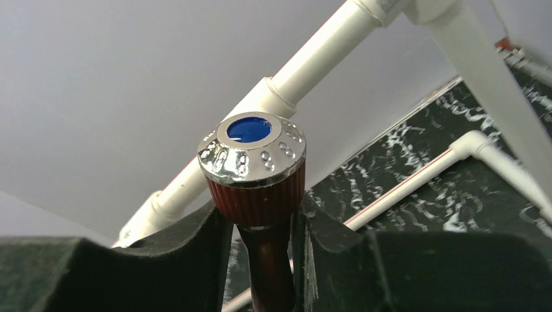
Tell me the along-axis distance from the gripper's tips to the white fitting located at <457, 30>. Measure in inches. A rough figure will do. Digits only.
3
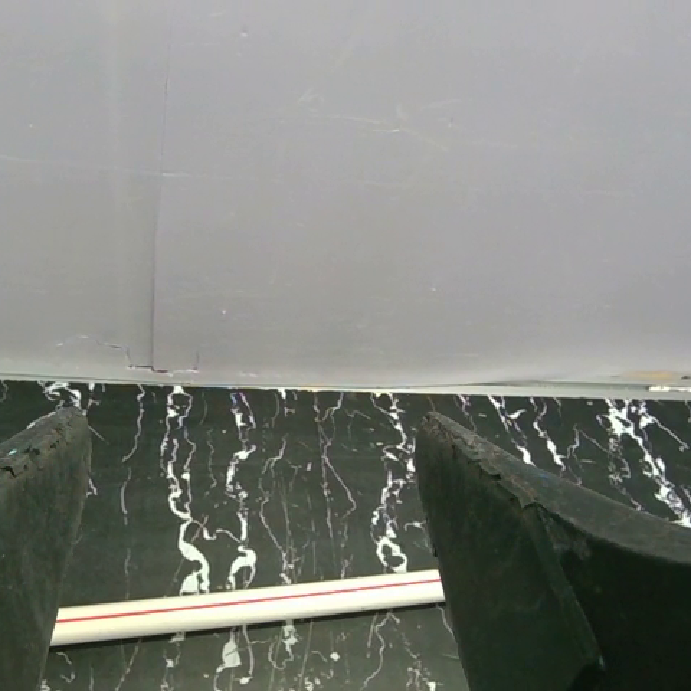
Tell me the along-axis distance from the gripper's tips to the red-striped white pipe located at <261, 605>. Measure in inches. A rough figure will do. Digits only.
3
